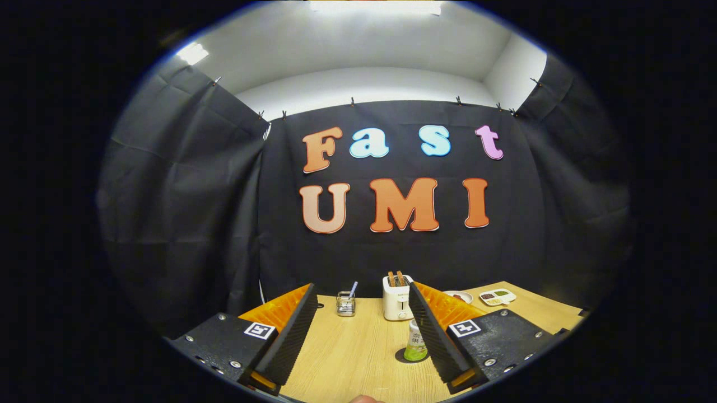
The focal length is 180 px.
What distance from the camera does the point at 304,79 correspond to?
1.694m

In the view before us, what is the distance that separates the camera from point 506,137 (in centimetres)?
87.9

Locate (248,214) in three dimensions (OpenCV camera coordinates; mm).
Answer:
(-653, 35, 901)

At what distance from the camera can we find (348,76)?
1576mm

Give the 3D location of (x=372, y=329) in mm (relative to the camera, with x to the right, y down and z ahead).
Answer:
(30, 457, 475)

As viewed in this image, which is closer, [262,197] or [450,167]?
[450,167]

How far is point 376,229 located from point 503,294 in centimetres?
71.7

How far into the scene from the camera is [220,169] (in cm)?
73.2

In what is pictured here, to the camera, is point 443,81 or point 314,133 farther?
point 443,81

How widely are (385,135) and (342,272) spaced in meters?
0.898

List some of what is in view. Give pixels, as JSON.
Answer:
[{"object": "coaster", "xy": [404, 356]}, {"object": "tabletop", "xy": [358, 358]}]

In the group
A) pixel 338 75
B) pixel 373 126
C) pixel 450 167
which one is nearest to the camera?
pixel 450 167

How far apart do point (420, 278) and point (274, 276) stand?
798 mm

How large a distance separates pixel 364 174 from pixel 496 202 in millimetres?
752

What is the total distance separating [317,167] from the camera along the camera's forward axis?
100.5 cm

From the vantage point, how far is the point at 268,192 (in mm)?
1014

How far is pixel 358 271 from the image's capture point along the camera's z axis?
0.865 metres

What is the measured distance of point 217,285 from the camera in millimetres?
615
